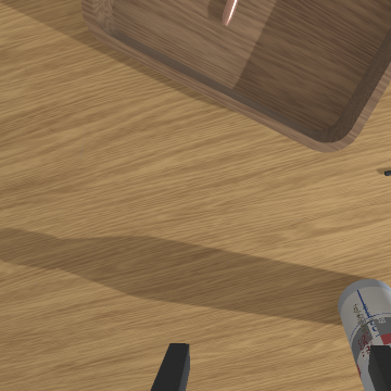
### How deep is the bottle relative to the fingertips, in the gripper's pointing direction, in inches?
8.0 inches.

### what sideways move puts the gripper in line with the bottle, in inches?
Right by 4.0 inches.

